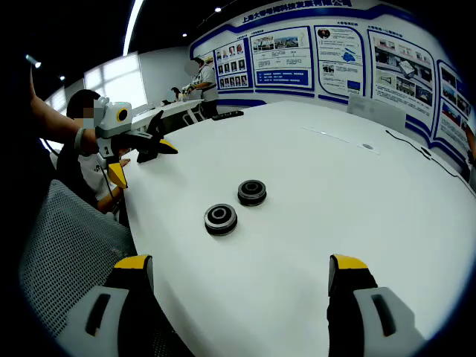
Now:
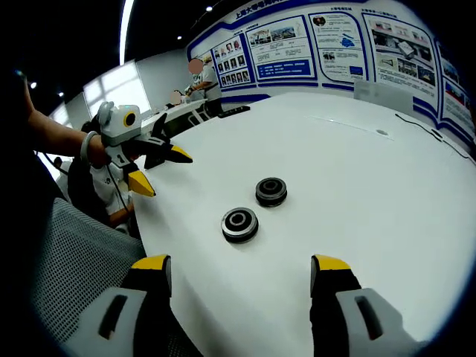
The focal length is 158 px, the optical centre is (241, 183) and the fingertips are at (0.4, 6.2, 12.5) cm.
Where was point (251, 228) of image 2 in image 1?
[230, 222]
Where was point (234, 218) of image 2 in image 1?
[216, 212]
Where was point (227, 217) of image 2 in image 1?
[210, 211]
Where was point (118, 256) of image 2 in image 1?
[108, 240]
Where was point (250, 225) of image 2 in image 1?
[229, 220]
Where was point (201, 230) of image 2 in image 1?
[185, 222]
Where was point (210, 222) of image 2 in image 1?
[194, 214]
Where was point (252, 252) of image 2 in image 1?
[230, 244]
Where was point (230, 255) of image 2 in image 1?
[209, 245]
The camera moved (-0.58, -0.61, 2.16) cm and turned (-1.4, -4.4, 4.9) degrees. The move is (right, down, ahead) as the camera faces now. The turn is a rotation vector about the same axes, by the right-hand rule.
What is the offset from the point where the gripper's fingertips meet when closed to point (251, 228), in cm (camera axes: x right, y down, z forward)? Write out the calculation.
Match in image 1: (230, 222)
Lens distortion: small
Corrected for the turn = (230, 222) rotated by (1.4, 4.4, -4.9) degrees = (245, 218)
Disparity in y = 218 - 228 = -10 px
Pixels from centre = 218 - 183 = 35 px
Depth = (focal length * move down - pixels from centre * move ahead) / disparity = (158 * (-0.61) - 35 * 2.16) / (-10) = (-96.38 - 75.6) / (-10) = -171.98 / (-10) = 17.2 cm
Right of the camera ≈ 1.2 cm
Down from the camera ≈ 5.0 cm
Offset = (right, down, depth) - fingertips = (1.2, 5.0, 17.2) - (0.4, 6.2, 12.5) = (0.8, -1.2, 4.7) cm
Between the fingers? no
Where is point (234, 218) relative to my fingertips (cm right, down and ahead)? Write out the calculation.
Match in image 1: (216, 212)
Lens distortion: small
Corrected for the turn = (216, 212) rotated by (1.4, 4.4, -4.9) degrees = (231, 209)
Disparity in y = 209 - 218 = -9 px, too small to triangulate
Estimated depth ≈ 18.0 cm
Right of the camera = (x - centre x) * depth / focal length = (234 - 241) * 18.0 / 158 = -0.8 cm
Down from the camera = (y - centre y) * depth / focal length = (218 - 183) * 18.0 / 158 = 4.0 cm
Offset = (right, down, depth) - fingertips = (-0.8, 4.0, 18.0) - (0.4, 6.2, 12.5) = (-1.2, -2.2, 5.5) cm
Between the fingers? no
